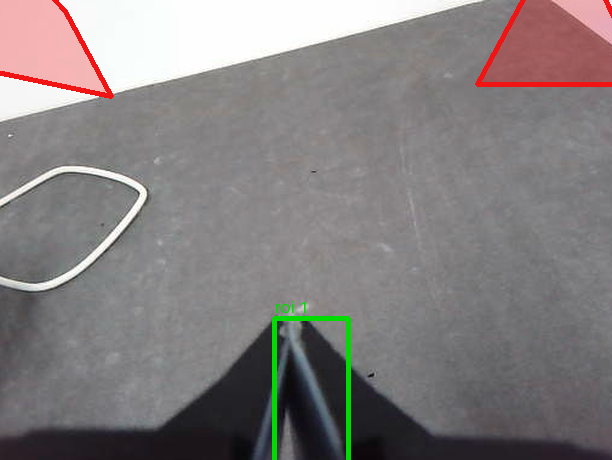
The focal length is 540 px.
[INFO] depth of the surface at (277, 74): 72.2 cm
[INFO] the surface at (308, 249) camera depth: 48.4 cm
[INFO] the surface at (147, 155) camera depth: 63.2 cm
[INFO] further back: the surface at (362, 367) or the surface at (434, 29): the surface at (434, 29)
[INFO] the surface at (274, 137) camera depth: 61.6 cm
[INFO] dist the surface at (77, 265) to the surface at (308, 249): 22.2 cm
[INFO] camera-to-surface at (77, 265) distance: 51.7 cm
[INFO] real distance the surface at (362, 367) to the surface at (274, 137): 31.1 cm
